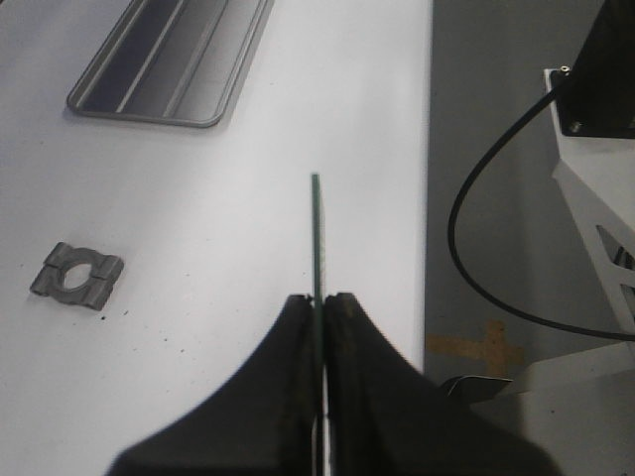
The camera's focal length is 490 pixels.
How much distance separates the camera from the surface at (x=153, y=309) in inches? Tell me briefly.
Estimated at 13.2in.
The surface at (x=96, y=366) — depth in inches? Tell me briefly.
Looks like 12.4in.
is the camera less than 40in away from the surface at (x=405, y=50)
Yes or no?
Yes
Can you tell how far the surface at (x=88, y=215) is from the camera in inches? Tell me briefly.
15.1in from the camera.
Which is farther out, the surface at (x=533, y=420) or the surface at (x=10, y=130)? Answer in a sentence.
The surface at (x=533, y=420) is deeper.
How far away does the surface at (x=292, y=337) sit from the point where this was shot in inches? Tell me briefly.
3.8in from the camera.
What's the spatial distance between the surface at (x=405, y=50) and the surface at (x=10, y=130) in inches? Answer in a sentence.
I get 14.8in.
